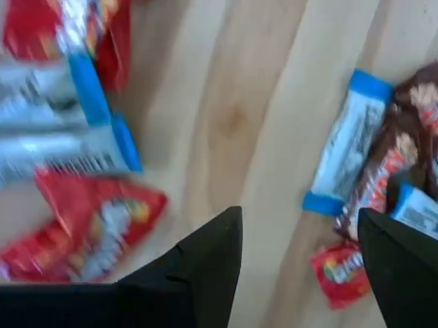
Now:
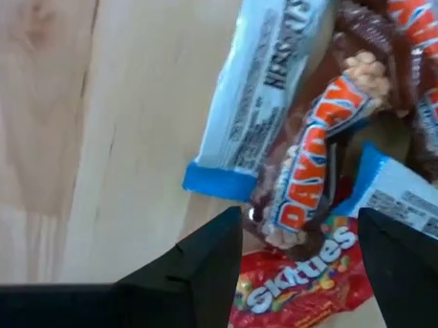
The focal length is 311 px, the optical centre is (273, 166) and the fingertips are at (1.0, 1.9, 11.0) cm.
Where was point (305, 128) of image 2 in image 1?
[376, 174]
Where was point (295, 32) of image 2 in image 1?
[369, 124]
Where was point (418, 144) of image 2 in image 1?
[432, 182]
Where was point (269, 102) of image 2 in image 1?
[354, 160]
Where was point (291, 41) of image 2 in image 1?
[367, 129]
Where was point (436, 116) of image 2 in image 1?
out of view
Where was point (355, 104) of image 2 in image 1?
[401, 162]
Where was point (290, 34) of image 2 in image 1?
[367, 125]
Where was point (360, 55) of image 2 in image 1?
[403, 137]
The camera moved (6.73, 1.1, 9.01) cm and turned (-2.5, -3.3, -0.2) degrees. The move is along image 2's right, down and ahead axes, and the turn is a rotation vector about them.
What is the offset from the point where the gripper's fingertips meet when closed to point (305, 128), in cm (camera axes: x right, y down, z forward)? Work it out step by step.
Same point in image 1: (376, 174)
Lens distortion: small
With the camera's turn undone = (376, 174) rotated by (2.5, 3.3, 0.2) degrees = (396, 161)
Shift in x = 396 - 305 = 91 px
Pixels from centre = 396 - 273 = 123 px
Depth = (focal length * move right - pixels from centre * move ahead) / shift = (311 * 6.73 - 123 * 9.01) / 91 = (2093.03 - 1108.23) / 91 = 984.8 / 91 = 10.8 cm
Right of the camera = (x - centre x) * depth / focal length = (305 - 273) * 10.8 / 311 = 1.1 cm
Down from the camera = (y - centre y) * depth / focal length = (128 - 166) * 10.8 / 311 = -1.3 cm
Offset = (right, down, depth) - fingertips = (1.1, -1.3, 10.8) - (1.0, 1.9, 11.0) = (0.1, -3.2, -0.2) cm
Would the fingertips close on that exact spot? no
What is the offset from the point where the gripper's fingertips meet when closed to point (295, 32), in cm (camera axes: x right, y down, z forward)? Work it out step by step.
Same point in image 1: (369, 124)
Lens distortion: small
With the camera's turn undone = (369, 124) rotated by (2.5, 3.3, 0.2) degrees = (390, 109)
Shift in x = 390 - 295 = 95 px
Pixels from centre = 390 - 273 = 117 px
Depth = (focal length * move right - pixels from centre * move ahead) / shift = (311 * 6.73 - 117 * 9.01) / 95 = (2093.03 - 1054.17) / 95 = 1038.86 / 95 = 10.9 cm
Right of the camera = (x - centre x) * depth / focal length = (295 - 273) * 10.9 / 311 = 0.8 cm
Down from the camera = (y - centre y) * depth / focal length = (32 - 166) * 10.9 / 311 = -4.7 cm
Offset = (right, down, depth) - fingertips = (0.8, -4.7, 10.9) - (1.0, 1.9, 11.0) = (-0.2, -6.6, -0.1) cm
Would the fingertips close on that exact spot? no
